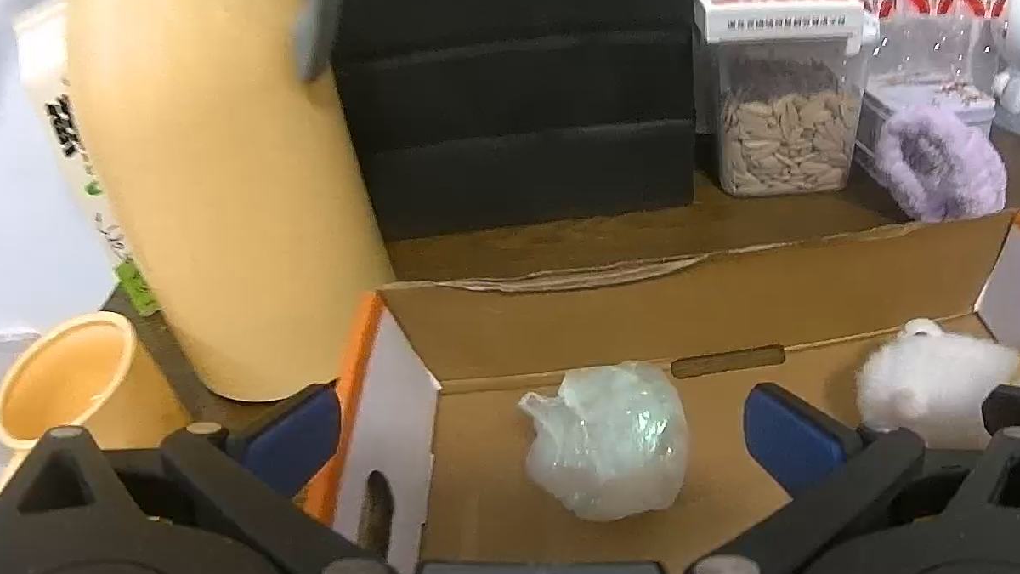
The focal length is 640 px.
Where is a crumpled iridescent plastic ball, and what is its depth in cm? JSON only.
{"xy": [604, 449], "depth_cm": 22.3}
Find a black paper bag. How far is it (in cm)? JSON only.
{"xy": [512, 4], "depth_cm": 37.7}
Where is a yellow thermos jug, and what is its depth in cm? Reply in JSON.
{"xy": [206, 140], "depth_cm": 25.2}
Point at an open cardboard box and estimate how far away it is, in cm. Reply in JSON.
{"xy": [717, 320], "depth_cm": 29.8}
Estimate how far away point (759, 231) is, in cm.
41.7
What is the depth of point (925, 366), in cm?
22.6
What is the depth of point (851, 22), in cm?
32.9
